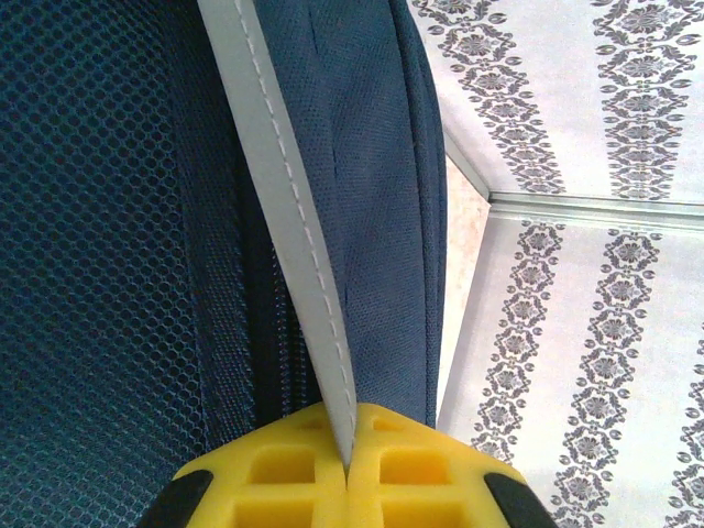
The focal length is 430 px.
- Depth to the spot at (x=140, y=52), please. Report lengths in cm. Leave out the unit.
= 7.7
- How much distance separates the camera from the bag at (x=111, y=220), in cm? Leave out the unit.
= 7.9
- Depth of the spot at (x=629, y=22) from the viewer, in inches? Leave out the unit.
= 13.0
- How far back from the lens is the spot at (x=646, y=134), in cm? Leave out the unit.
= 47.2
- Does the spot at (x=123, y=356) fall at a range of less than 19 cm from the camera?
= yes
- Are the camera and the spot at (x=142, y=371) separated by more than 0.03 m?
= yes
